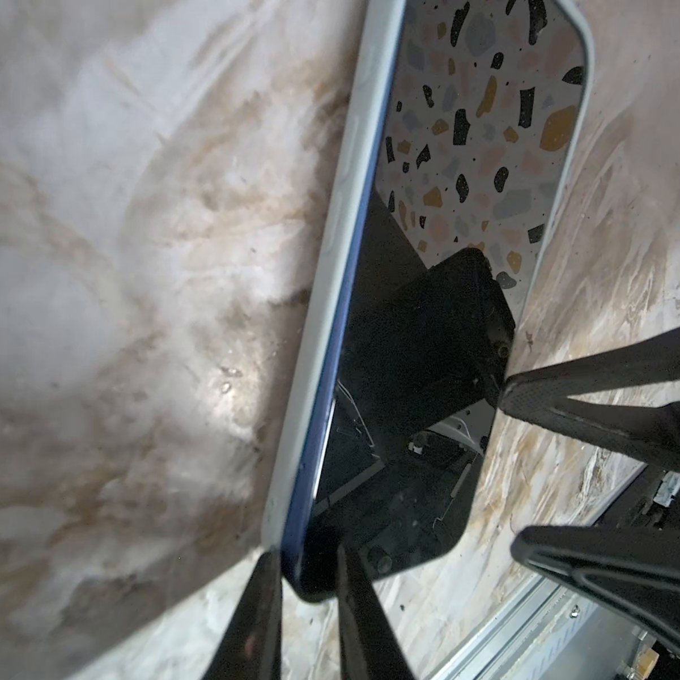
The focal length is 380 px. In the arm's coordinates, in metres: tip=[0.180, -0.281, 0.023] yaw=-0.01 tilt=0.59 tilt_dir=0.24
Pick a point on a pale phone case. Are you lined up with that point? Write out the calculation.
Pale phone case: at (347, 236)
Spot straight below the gripper: (301, 573)
Offset right in the image ≈ 0.017 m
Offset up in the image ≈ 0.075 m
Image right, in the arm's axes = (cos(yaw), sin(yaw)) = (cos(-0.01), sin(-0.01)) = (1.000, -0.010)
Image up, in the arm's axes = (-sin(yaw), cos(yaw)) = (0.010, 1.000)
Move = offset right · image right + offset up · image up = 0.017 · (1.000, -0.010) + 0.075 · (0.010, 1.000) = (0.018, 0.075) m
New position = tip + move = (0.180, -0.281) + (0.018, 0.075) = (0.198, -0.206) m
Length of the move = √(0.018² + 0.075²) = 0.077 m
Lined up (within 0.02 m)? 0.077 ≥ 0.02, so no
